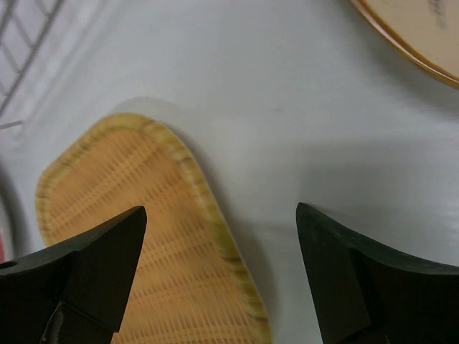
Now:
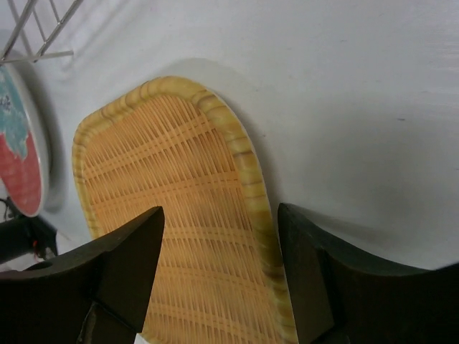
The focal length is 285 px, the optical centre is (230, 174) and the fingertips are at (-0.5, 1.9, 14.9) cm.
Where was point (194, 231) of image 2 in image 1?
[162, 250]
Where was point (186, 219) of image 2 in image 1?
[153, 242]
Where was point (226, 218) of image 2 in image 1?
[185, 225]
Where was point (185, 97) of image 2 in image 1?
[129, 127]
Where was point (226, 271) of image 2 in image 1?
[197, 278]
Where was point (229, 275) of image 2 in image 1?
[200, 280]
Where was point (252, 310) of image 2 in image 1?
[226, 306]
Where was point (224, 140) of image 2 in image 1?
[168, 154]
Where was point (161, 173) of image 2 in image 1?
[123, 203]
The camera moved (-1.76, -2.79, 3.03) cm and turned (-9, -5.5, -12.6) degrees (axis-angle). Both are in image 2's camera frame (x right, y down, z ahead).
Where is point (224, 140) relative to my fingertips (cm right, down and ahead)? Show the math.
Match in image 1: (168, 154)
Lens distortion: small
Without the rotation = (168, 154) rotated by (9, 5.5, 12.6) degrees = (206, 99)
Shift in y = 99 − 140 = -41 px
Pixels from centre = 99 − 174 = -75 px
Depth = (focal length × move down − pixels from centre × move ahead) ÷ shift = (285 × (-2.79) − (-75) × 3.03) ÷ (-41) = (-795.15 − (-227.25)) ÷ (-41) = -567.9 ÷ (-41) = 13.9 cm
Right of the camera = (x − centre x) × depth ÷ focal length = (224 − 230) × 13.9 ÷ 285 = -0.3 cm
Down from the camera = (y − centre y) × depth ÷ focal length = (140 − 174) × 13.9 ÷ 285 = -1.7 cm
From the fingertips = (right, down, depth) − fingertips = (-0.3, -1.7, 13.9) − (-0.5, 1.9, 14.9) = (0.2, -3.6, -1.0) cm
Would the fingertips close on that exact spot? no
